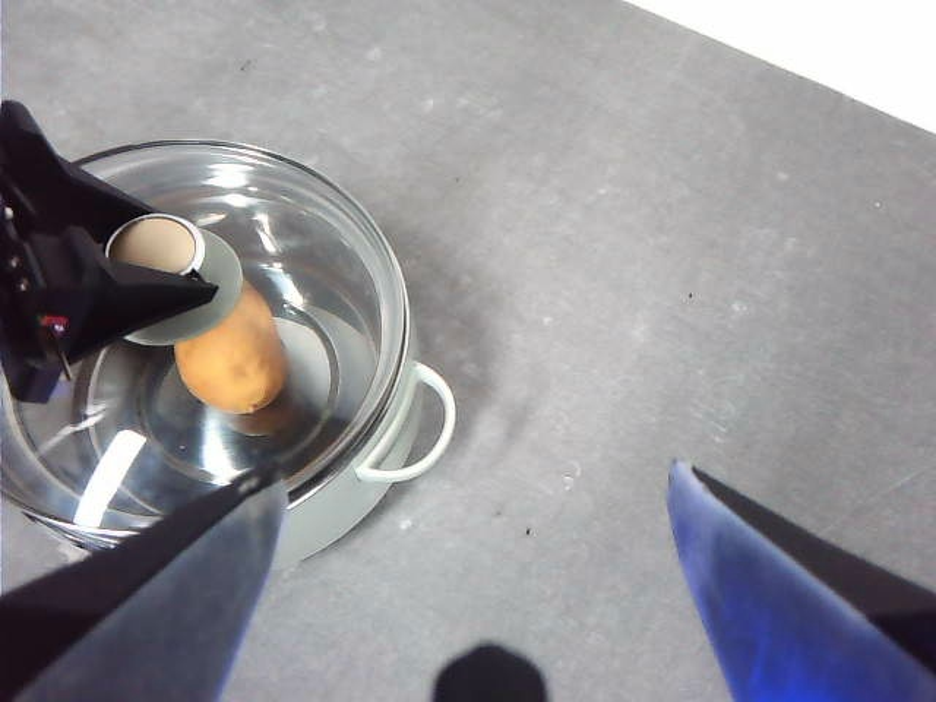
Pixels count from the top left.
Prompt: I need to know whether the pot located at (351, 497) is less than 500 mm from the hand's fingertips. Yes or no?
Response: Yes.

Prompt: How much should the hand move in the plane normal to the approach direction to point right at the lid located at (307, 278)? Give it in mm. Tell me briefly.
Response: Move 117 mm to the left and 46 mm down.

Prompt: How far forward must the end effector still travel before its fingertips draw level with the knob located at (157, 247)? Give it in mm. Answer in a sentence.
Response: The knob located at (157, 247) lies ahead of the gripper tips, along the gripper axis, by 201 mm.

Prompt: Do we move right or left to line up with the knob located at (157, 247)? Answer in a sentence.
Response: To bring the tool in line with the knob located at (157, 247), nudge it left.

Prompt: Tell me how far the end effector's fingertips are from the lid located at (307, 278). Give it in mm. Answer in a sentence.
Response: The straight-line distance between the gripper tips and the lid located at (307, 278) is 348 mm.

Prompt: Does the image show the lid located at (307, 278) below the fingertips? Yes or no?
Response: No.

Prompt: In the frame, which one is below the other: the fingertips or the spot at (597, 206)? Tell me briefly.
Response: The fingertips appear below the spot at (597, 206) in the frame.

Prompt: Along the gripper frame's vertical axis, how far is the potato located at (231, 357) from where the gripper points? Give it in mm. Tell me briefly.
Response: Move the gripper 75 mm down.

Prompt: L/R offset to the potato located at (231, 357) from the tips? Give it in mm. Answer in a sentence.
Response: Taken left-right from the claw, the potato located at (231, 357) is located 147 mm to the left.

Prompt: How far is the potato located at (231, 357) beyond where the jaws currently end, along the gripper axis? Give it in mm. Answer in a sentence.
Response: Depth-wise, along the approach, the potato located at (231, 357) lies in front of the fingers by 250 mm.

